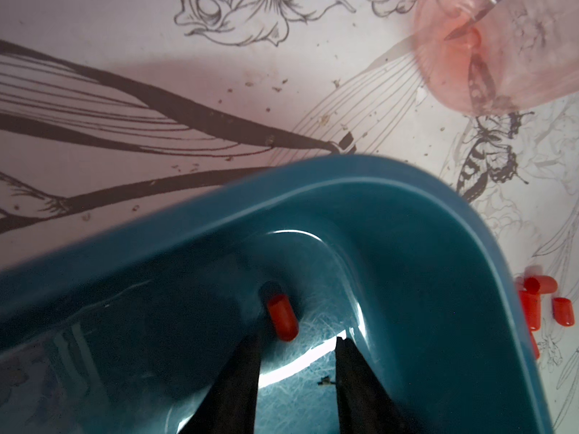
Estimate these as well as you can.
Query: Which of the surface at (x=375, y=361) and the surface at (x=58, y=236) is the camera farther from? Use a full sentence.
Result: Comparing the surface at (x=58, y=236) and the surface at (x=375, y=361), the more distant object is the surface at (x=375, y=361).
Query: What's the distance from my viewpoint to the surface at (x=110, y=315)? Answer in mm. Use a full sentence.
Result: As far as I can tell, the surface at (x=110, y=315) is 91 mm from the camera.
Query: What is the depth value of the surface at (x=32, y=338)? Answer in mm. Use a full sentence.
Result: The z-distance from the camera to the surface at (x=32, y=338) is 85 mm.
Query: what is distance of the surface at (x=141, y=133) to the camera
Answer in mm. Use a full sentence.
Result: The camera sees the surface at (x=141, y=133) at a depth of 96 mm.
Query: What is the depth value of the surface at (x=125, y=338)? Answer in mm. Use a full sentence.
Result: The distance from the camera to the surface at (x=125, y=338) is 93 mm.
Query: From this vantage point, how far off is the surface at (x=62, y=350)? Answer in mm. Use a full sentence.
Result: From the viewpoint of this photo, the surface at (x=62, y=350) is 88 mm away.
